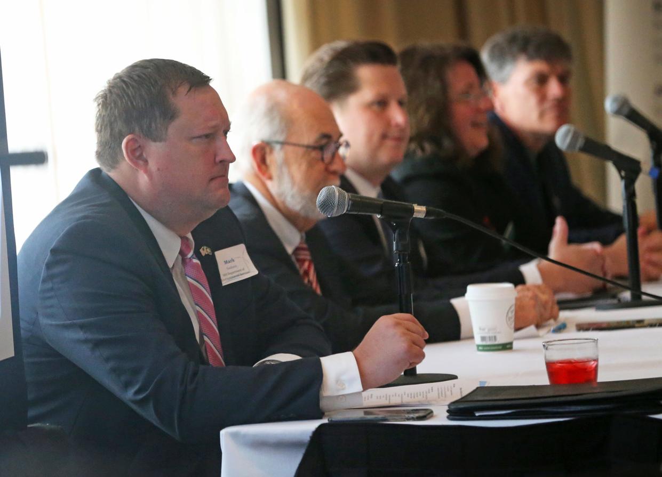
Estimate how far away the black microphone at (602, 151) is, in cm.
624.0
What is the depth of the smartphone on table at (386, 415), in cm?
534.3
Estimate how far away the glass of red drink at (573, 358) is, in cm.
543.4
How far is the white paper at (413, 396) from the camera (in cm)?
548.3
